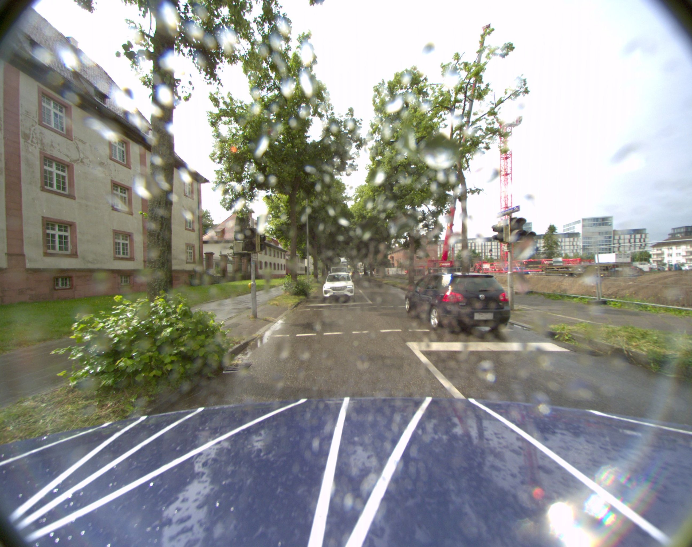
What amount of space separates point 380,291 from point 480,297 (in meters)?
14.0

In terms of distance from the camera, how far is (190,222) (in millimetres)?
24766

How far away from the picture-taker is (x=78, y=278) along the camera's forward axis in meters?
13.9

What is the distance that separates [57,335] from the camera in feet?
19.2

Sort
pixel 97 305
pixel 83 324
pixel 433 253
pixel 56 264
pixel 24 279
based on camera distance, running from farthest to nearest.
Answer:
pixel 433 253 → pixel 56 264 → pixel 24 279 → pixel 97 305 → pixel 83 324

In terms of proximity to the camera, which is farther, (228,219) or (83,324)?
(228,219)

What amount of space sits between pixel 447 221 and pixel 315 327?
208 ft

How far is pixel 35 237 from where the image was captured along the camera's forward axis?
12052 mm

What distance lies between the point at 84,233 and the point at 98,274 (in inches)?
101

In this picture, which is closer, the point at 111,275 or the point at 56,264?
the point at 56,264

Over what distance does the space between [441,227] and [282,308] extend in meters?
14.7

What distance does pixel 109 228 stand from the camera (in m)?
15.9

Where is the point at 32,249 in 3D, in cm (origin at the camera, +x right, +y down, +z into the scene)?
(-1540, -129, 1187)

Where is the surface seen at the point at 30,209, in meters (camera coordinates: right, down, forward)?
(-15.45, -3.25, 11.86)

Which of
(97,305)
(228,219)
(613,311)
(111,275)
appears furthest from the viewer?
(228,219)

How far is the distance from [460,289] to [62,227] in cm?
2005

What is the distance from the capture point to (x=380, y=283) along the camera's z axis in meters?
28.5

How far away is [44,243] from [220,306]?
33.3ft

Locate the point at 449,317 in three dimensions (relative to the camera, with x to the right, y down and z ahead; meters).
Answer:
(2.19, 0.89, 5.23)

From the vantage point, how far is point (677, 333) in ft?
16.9

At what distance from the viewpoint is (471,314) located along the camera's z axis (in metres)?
4.80

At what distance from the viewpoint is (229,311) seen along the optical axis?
9.76 meters
